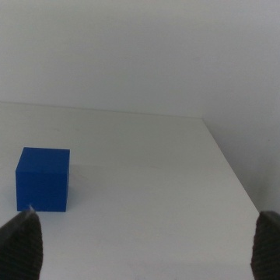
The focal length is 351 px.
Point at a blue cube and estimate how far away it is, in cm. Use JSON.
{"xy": [44, 179], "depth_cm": 36.3}
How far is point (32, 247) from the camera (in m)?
0.108
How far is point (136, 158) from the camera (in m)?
0.514
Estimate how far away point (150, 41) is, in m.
0.601
